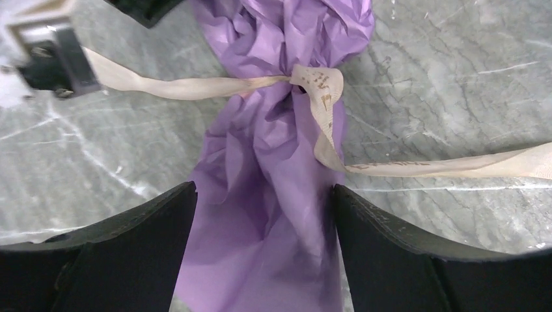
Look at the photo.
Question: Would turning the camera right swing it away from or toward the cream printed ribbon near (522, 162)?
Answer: toward

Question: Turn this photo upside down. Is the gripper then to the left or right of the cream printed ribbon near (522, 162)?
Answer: right

